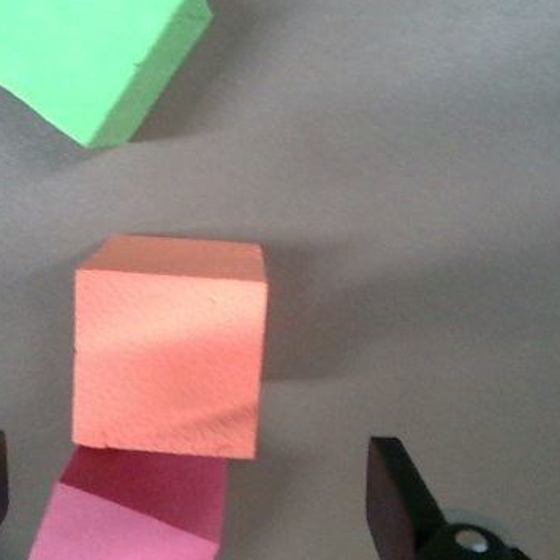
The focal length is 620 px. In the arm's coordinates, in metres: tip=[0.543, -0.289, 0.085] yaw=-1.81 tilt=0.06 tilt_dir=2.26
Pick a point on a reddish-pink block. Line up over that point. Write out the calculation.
Reddish-pink block: at (130, 538)
Going straight down, the gripper lands at: (197, 417)
Offset right in the image ~ -0.025 m
Offset up in the image ~ -0.046 m
Image right, in the arm's axes = (cos(yaw), sin(yaw)) = (cos(-1.81), sin(-1.81)) = (-0.237, -0.972)
Image up, in the arm's axes = (-sin(yaw), cos(yaw)) = (0.972, -0.237)
Move = offset right * image right + offset up * image up = -0.025 * (-0.237, -0.972) + (-0.046) * (0.972, -0.237) = (-0.039, 0.035) m
Goal = tip + move = (0.543, -0.289) + (-0.039, 0.035) = (0.504, -0.254) m
Distance to move = sqrt((-0.039)**2 + 0.035**2) = 0.052 m
Lined up to begin with (within 0.02 m)? 0.052 >= 0.02, so no
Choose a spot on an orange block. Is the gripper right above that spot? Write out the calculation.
Orange block: at (170, 345)
Going straight down, the gripper lands at: (197, 417)
Offset right in the image ~ -0.009 m
Offset up in the image ~ 0.024 m
Image right, in the arm's axes = (cos(yaw), sin(yaw)) = (cos(-1.81), sin(-1.81)) = (-0.237, -0.972)
Image up, in the arm's axes = (-sin(yaw), cos(yaw)) = (0.972, -0.237)
Move = offset right * image right + offset up * image up = -0.009 * (-0.237, -0.972) + 0.024 * (0.972, -0.237) = (0.025, 0.003) m
Goal = tip + move = (0.543, -0.289) + (0.025, 0.003) = (0.568, -0.286) m
Distance to move = sqrt(0.025**2 + 0.003**2) = 0.025 m
Lined up (within 0.02 m)? 0.025 >= 0.02, so no
